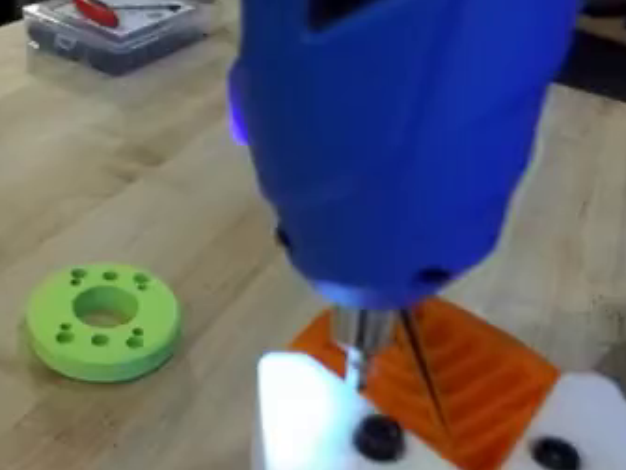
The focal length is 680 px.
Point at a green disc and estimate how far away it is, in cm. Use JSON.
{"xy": [103, 308], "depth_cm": 41.7}
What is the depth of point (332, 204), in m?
0.100
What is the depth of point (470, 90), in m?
0.087
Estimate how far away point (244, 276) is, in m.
0.472
